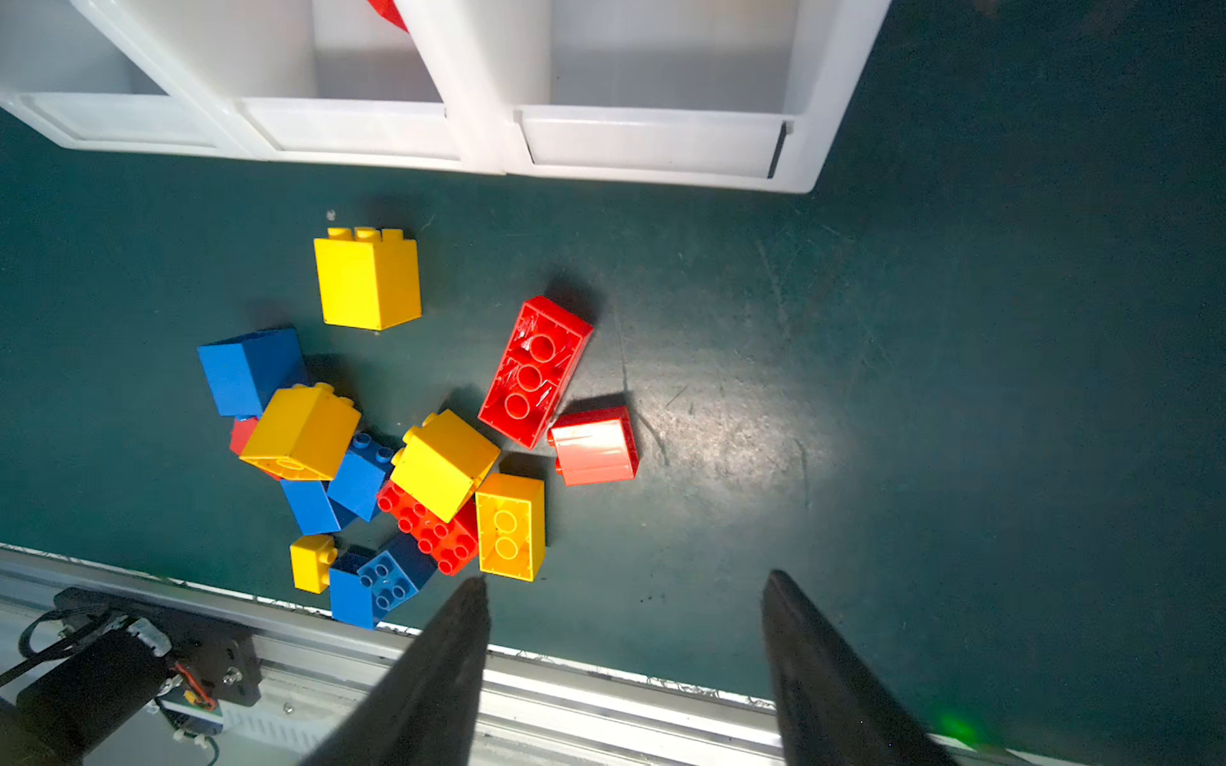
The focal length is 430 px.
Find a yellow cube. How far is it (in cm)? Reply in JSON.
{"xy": [364, 262], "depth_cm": 19.9}
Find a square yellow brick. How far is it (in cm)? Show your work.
Position in the image: (508, 496)
Opposite edges: (509, 475), (511, 577)
Span in pixels = √((511 − 509)² + (577 − 475)²) = 102 px
True span ≈ 5.4 cm
Depth = focal length × true span / span in pixels = 430 × 5.4 / 102 = 22.8 cm
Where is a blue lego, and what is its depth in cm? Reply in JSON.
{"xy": [253, 362], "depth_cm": 23.2}
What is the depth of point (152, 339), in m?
0.278
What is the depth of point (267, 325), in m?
0.258
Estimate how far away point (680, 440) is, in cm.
22.3
